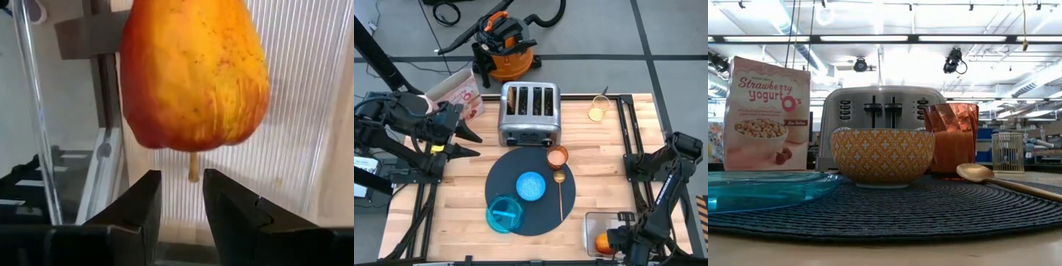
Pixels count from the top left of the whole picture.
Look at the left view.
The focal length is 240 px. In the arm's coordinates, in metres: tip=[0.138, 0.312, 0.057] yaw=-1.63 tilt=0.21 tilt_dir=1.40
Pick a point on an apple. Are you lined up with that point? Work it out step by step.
Apple: at (192, 74)
Spot straight below the gripper: (196, 131)
Error right in the image ≈ 0.002 m
Error up in the image ≈ 0.045 m
Image right, in the arm's axes = (cos(yaw), sin(yaw)) = (cos(-1.63), sin(-1.63)) = (-0.059, -0.998)
Image up, in the arm's axes = (-sin(yaw), cos(yaw)) = (0.998, -0.059)
Move = error right · image right + error up · image up = 0.002 · (-0.059, -0.998) + 0.045 · (0.998, -0.059) = (0.045, -0.005) m
Target = tip + move = (0.138, 0.312) + (0.045, -0.005) = (0.183, 0.307) m
Distance to move = √(0.045² + (-0.005)²) = 0.045 m
Lined up (within 0.02 m)? 0.045 ≥ 0.02, so no
